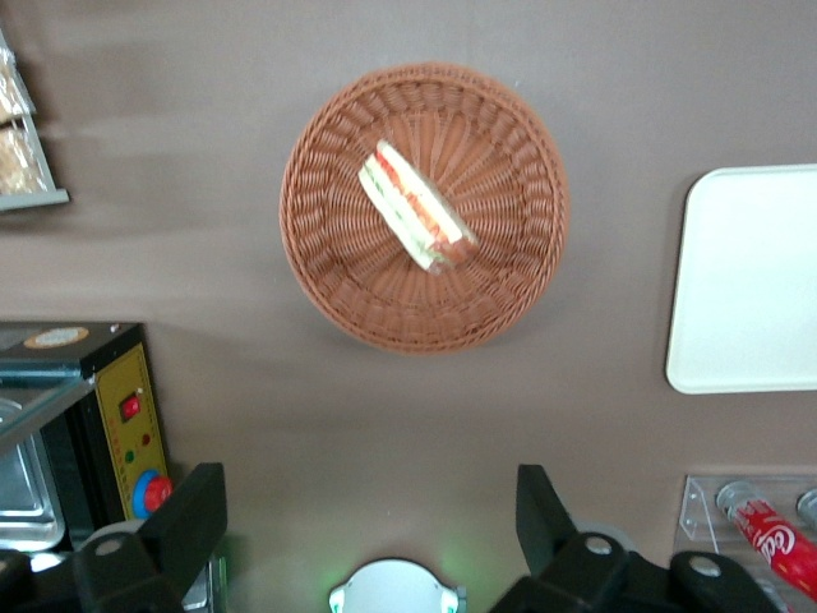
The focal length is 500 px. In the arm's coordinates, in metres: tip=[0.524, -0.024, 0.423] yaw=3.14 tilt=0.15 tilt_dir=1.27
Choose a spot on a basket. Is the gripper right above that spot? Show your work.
Basket: pixel (457, 124)
Spot straight below the gripper: (414, 247)
Error right in the picture ≈ 0.046 m
Error up in the picture ≈ 0.130 m
Picture right, in the arm's axes = (cos(yaw), sin(yaw)) = (cos(3.14), sin(3.14)) = (-1.000, 0.002)
Picture up, in the arm's axes = (-sin(yaw), cos(yaw)) = (-0.002, -1.000)
Move = error right × picture right + error up × picture up = 0.046 × (-1.000, 0.002) + 0.130 × (-0.002, -1.000) = (-0.046, -0.130) m
Target = tip + move = (0.524, -0.024) + (-0.046, -0.130) = (0.478, -0.154) m
Distance to move = √((-0.046)² + (-0.130)²) = 0.138 m
Lined up (within 0.02 m)? 0.138 ≥ 0.02, so no
